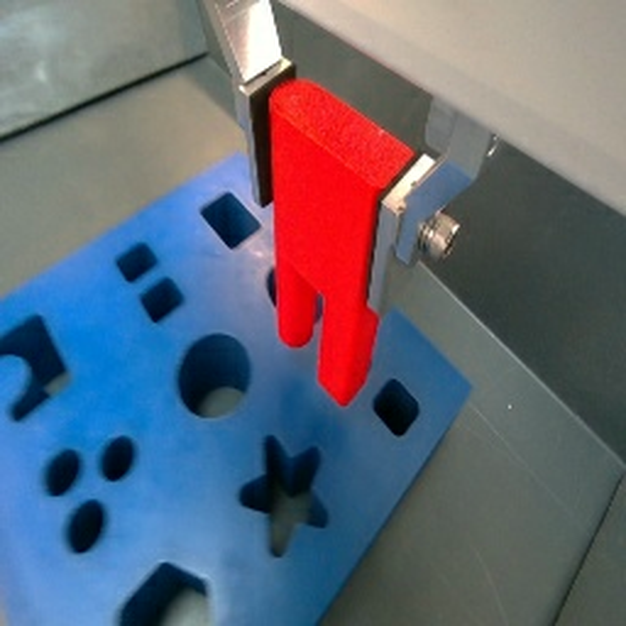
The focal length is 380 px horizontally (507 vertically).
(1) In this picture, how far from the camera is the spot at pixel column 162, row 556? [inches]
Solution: ~6.8 in
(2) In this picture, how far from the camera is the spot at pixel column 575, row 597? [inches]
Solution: ~8.3 in
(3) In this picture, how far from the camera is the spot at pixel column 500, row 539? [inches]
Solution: ~9.1 in
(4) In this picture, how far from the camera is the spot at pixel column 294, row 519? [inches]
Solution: ~9.1 in
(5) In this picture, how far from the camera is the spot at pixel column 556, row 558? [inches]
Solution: ~9.0 in
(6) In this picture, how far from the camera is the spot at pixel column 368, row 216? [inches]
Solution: ~4.4 in
